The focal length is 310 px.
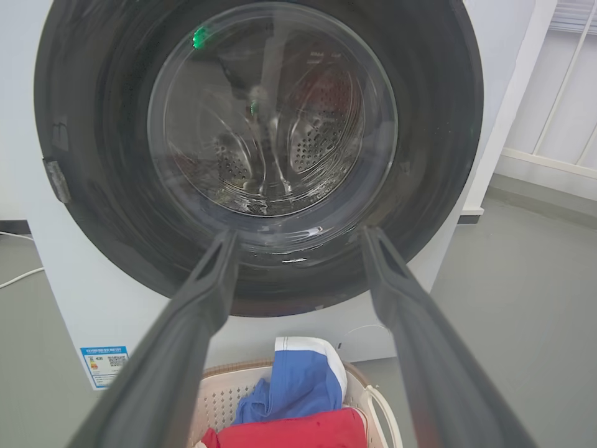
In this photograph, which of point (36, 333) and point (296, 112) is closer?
point (296, 112)

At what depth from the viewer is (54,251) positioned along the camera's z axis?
0.41 meters

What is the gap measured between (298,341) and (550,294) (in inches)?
35.35

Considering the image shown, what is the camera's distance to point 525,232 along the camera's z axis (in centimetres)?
124.8

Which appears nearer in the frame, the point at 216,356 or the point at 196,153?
the point at 196,153

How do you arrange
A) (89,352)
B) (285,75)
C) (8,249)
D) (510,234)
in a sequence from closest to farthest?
1. (285,75)
2. (89,352)
3. (8,249)
4. (510,234)

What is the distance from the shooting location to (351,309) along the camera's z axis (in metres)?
0.55

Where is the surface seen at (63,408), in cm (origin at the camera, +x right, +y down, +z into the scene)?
(-41.9, 33.0, 55.5)

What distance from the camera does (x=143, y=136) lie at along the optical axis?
1.182 ft

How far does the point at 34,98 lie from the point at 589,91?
1.99 meters

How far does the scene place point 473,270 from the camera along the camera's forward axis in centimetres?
100.7

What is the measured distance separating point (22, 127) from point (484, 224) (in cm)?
148.2

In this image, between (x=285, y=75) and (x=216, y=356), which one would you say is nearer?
(x=285, y=75)

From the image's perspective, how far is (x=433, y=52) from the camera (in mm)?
313

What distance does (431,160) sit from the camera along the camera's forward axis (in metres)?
0.38

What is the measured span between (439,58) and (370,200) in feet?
0.65

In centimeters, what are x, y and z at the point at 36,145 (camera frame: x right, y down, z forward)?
(-28.1, -8.4, 33.0)

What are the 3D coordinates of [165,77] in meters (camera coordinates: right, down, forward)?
(-0.147, -0.161, 0.337)

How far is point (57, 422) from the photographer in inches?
20.99

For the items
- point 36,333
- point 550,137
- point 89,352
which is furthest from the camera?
point 550,137

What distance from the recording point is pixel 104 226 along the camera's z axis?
36.3 cm

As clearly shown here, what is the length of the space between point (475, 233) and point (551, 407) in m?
0.74

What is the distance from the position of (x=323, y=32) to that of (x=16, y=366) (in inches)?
32.31
